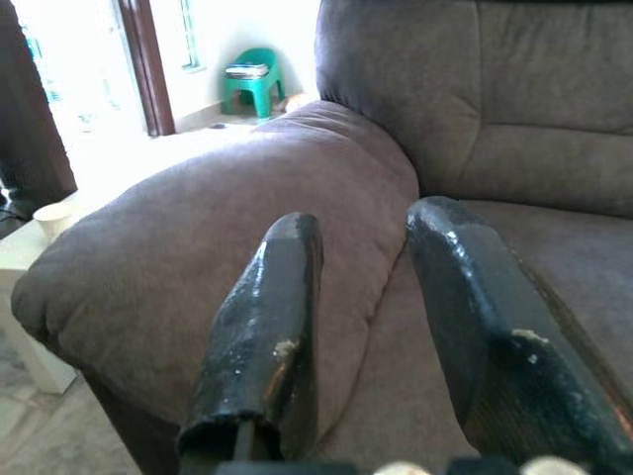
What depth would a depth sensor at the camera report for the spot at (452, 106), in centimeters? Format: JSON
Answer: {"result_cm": 63.8}
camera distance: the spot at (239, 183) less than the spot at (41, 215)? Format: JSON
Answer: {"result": true}
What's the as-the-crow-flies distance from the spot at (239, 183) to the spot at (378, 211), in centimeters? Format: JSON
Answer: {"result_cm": 18.2}
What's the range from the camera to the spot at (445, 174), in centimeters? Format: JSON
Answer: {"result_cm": 66.3}
